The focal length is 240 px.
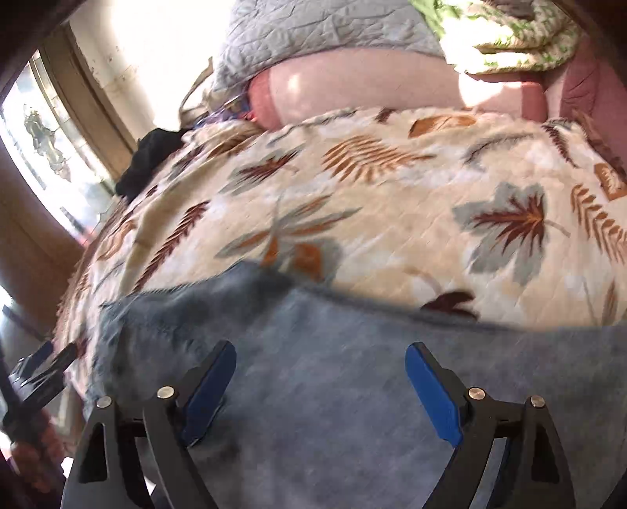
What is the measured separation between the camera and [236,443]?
0.131 metres

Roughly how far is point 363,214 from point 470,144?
23.2cm

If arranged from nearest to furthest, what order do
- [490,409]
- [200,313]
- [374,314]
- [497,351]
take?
1. [490,409]
2. [497,351]
3. [374,314]
4. [200,313]

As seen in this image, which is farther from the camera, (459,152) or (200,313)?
(459,152)

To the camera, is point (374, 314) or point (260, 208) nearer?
point (374, 314)

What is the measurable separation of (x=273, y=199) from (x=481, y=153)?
311 millimetres

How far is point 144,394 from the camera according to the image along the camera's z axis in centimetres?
15.5

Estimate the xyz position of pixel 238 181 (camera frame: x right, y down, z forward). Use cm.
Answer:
(-13.6, -16.3, 37.6)

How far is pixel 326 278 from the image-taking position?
0.708 ft

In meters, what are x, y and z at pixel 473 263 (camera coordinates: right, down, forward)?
(0.136, -0.011, 0.179)

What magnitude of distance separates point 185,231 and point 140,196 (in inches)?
17.01

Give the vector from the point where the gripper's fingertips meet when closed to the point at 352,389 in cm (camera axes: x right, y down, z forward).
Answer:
(2.0, 3.4, 0.8)

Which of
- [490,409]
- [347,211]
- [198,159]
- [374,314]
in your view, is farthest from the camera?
[198,159]

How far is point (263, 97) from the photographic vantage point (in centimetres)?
49.5

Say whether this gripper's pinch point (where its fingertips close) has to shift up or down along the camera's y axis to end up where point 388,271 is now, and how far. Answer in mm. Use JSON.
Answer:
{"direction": "up", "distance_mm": 41}

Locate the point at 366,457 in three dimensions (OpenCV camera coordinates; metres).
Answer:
(0.029, 0.107, 0.111)

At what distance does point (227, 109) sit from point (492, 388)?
783mm

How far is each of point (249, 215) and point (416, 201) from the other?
20.9cm

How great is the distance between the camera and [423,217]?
0.733ft

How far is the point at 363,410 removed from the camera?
5.00 inches

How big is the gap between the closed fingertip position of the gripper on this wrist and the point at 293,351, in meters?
0.043

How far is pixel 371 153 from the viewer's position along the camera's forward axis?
1.029 feet

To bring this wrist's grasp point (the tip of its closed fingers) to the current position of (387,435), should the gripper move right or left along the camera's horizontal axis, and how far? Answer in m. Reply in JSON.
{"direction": "right", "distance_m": 0.040}

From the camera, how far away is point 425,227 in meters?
0.215

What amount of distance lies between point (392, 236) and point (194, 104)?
70.8 cm

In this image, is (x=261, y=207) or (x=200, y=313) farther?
(x=261, y=207)

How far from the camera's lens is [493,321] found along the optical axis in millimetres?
146
